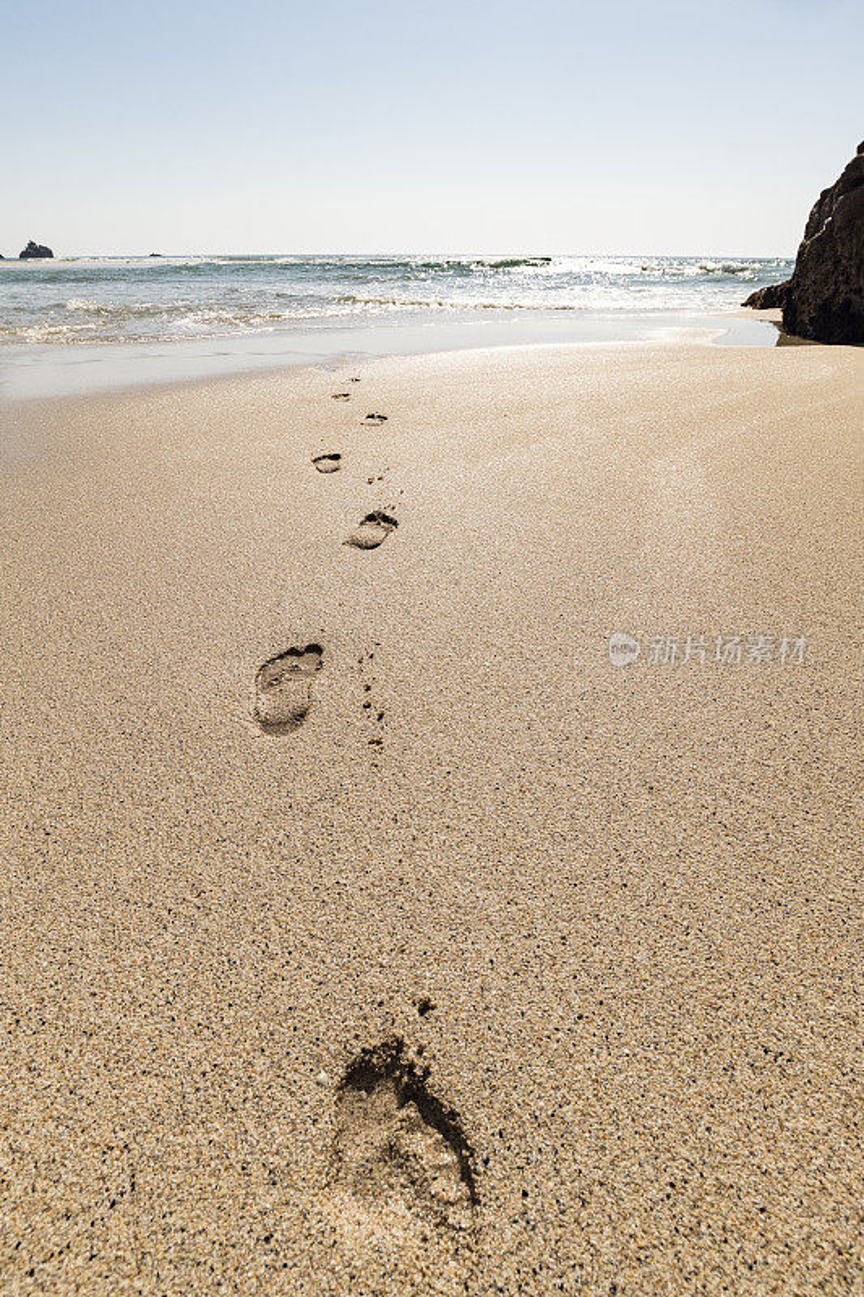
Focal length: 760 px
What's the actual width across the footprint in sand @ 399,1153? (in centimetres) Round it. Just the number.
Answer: 10
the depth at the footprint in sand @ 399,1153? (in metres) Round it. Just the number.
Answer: 0.58
